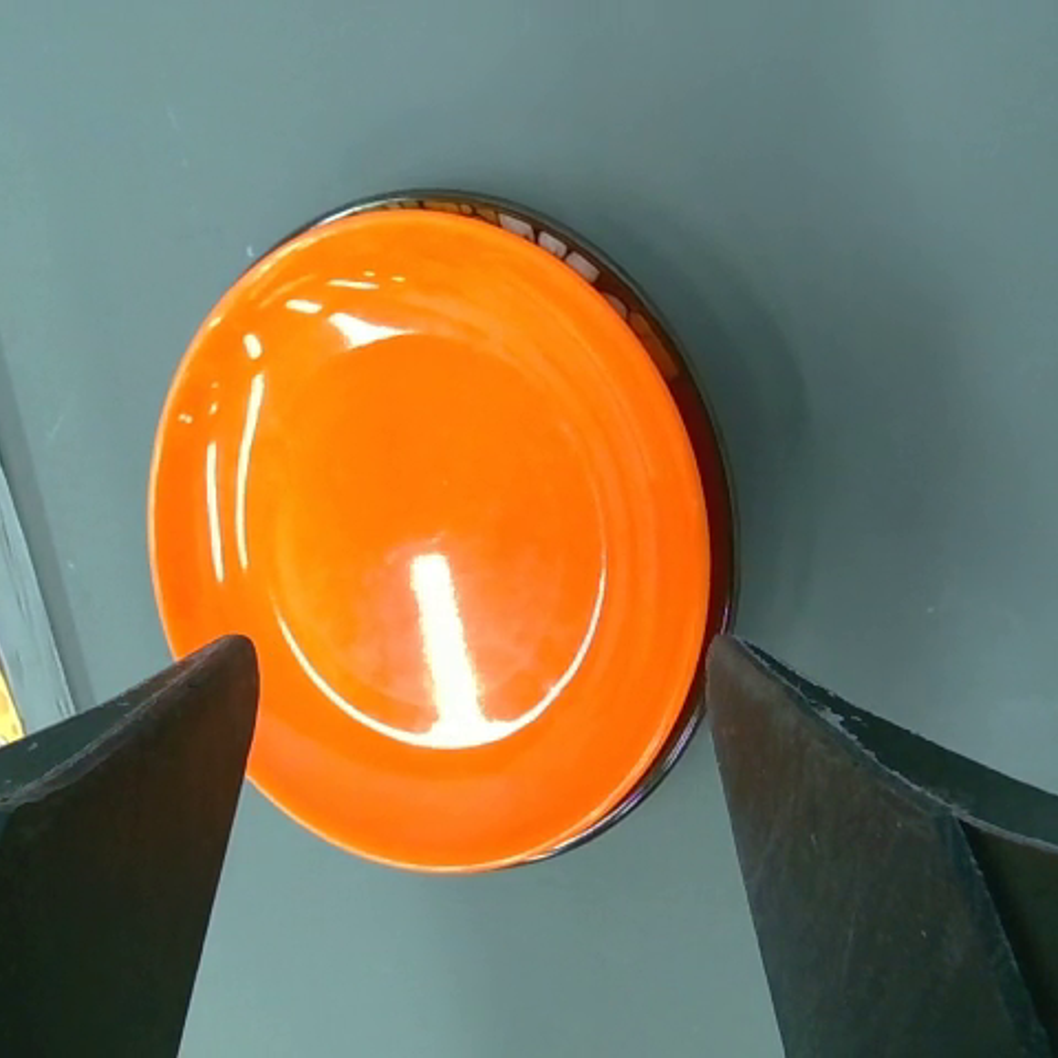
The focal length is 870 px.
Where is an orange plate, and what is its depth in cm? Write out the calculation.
Position in the image: (426, 483)
Opposite edges: (263, 260), (601, 817)
Size in the image = √((601 − 263)² + (817 − 260)²) = 652 px
Real size ≈ 14.5 cm
Depth = focal length × real size ÷ size in the image = 870 × 14.5 ÷ 652 = 19.3 cm
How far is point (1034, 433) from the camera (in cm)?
15.8
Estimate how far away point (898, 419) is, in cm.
16.8
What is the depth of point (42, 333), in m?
0.280
